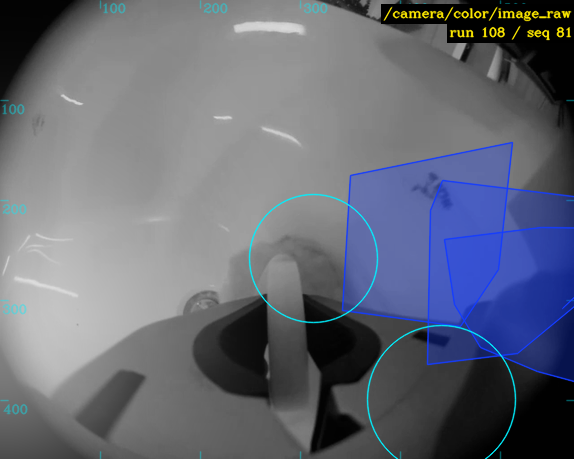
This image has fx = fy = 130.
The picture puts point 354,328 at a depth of 5.1 cm.
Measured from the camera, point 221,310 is 6.5 cm away.
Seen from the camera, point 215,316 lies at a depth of 5.8 cm.
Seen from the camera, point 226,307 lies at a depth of 7.0 cm.
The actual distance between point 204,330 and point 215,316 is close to 1.2 cm.
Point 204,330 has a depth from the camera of 4.6 cm.
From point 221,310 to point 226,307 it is 0.5 cm.
